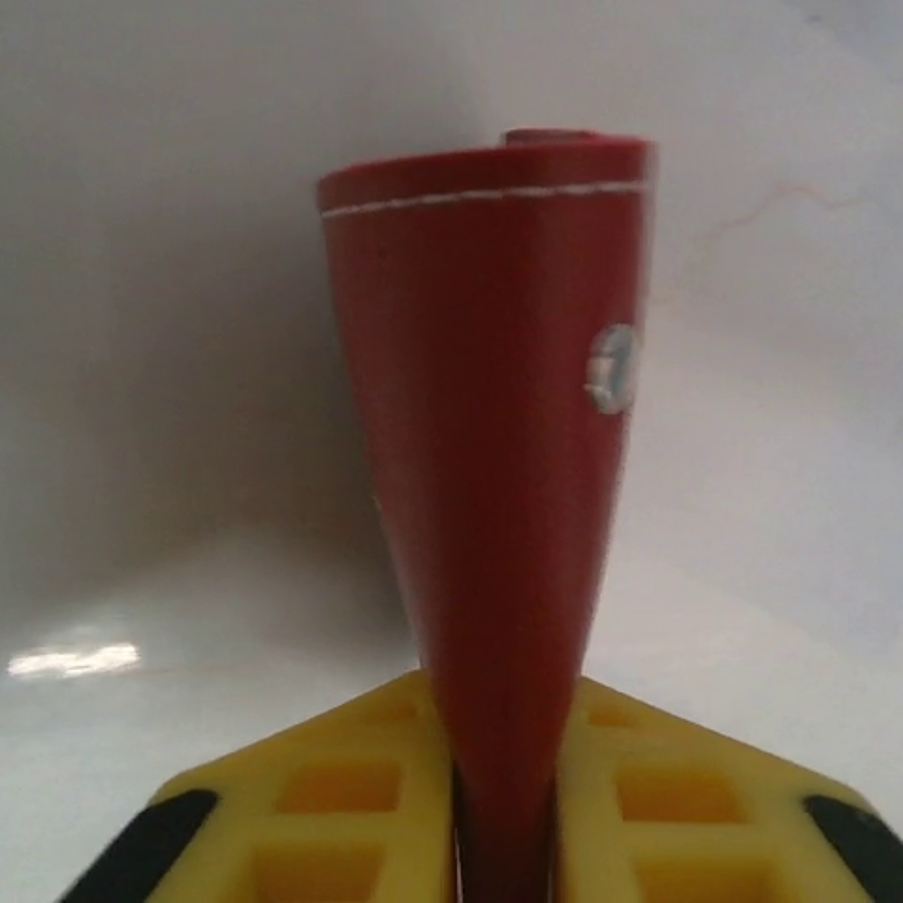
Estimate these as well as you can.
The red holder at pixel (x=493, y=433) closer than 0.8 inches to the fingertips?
No
